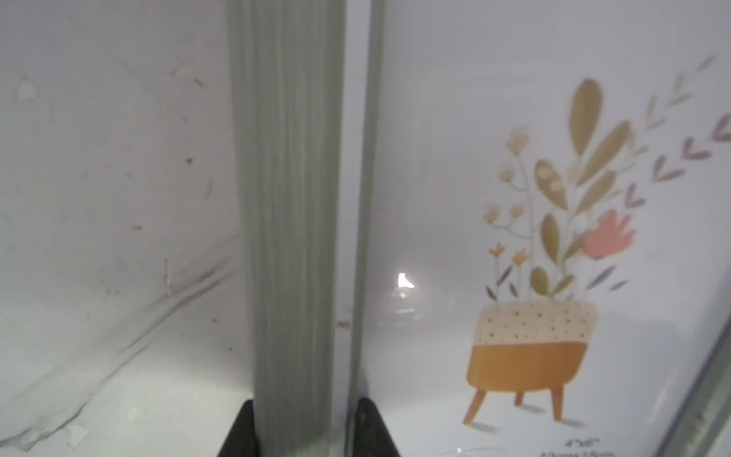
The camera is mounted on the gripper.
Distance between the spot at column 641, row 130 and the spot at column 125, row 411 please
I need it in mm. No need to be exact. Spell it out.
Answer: One hundred fifty-three millimetres
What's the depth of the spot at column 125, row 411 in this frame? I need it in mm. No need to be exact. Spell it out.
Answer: Ninety-six millimetres
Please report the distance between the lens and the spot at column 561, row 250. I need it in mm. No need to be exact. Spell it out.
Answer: Ninety-four millimetres
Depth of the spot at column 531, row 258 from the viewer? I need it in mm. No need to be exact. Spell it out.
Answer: Ninety-four millimetres
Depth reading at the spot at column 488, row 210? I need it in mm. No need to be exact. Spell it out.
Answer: Eighty-seven millimetres
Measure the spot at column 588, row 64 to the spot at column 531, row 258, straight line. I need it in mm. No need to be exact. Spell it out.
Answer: Forty-two millimetres
